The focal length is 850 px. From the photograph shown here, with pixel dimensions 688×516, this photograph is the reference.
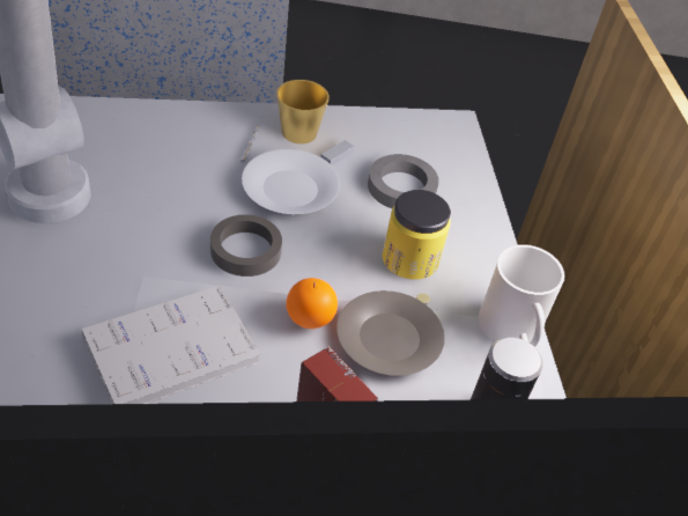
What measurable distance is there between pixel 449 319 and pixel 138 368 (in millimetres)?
434

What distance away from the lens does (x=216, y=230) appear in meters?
1.246

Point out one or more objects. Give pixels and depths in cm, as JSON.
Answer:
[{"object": "plate", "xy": [391, 332], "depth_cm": 117.5}, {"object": "mug", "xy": [515, 303], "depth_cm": 112.5}, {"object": "book", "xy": [170, 347], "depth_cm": 109.8}]

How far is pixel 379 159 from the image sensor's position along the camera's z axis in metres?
1.403

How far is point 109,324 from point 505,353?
510 mm

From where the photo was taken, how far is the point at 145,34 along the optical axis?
7.934 ft

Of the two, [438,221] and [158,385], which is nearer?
[158,385]

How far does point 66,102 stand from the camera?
1.175m

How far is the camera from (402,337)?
1172 mm

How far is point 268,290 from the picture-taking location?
1.209m

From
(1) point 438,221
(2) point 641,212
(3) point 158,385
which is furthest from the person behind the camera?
(2) point 641,212

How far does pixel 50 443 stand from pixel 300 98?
1101mm

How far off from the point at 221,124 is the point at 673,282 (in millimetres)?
765

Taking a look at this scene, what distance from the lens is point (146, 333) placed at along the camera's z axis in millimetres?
1109

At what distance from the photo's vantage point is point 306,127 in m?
1.415

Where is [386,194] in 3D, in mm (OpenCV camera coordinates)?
(67, -99, 1344)

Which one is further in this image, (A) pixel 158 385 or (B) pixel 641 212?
(B) pixel 641 212

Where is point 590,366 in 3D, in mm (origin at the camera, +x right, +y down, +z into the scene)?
(426, 187, 1473)
